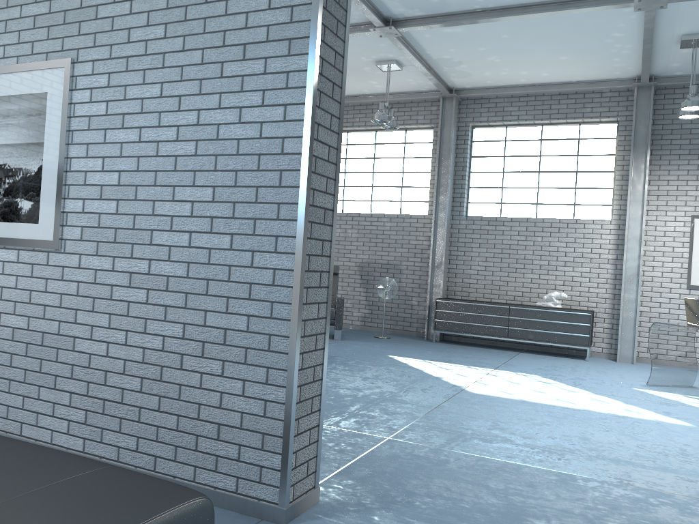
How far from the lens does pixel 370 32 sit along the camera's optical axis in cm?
717

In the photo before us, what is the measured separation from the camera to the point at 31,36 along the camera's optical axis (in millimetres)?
3344

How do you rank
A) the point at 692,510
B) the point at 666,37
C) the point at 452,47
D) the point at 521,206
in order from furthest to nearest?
the point at 521,206 > the point at 452,47 > the point at 666,37 > the point at 692,510

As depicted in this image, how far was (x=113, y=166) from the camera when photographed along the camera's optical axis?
10.0ft

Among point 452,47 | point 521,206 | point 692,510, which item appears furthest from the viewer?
point 521,206

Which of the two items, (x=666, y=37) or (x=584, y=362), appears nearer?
(x=666, y=37)

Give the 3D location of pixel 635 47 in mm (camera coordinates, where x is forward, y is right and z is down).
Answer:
(7398, 3499, -2624)

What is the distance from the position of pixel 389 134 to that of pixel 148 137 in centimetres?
789

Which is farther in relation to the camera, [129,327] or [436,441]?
[436,441]

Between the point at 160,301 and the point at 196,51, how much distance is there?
3.94ft

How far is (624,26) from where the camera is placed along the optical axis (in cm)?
681

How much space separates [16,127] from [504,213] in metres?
7.62

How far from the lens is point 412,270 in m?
10.0

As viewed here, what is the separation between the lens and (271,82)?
268 centimetres

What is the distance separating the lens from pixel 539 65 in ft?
27.1

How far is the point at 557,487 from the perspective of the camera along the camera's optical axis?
3.26 m

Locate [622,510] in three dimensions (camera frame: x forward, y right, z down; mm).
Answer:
(3005, 1357, 1232)

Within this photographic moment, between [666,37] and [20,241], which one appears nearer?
[20,241]

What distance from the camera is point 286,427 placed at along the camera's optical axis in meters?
2.58

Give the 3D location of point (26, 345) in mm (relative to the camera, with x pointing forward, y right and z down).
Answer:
(3287, -1755, 454)

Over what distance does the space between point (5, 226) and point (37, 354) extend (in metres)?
0.74

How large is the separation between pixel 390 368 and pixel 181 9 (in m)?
4.65

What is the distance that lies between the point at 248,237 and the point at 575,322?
22.5ft
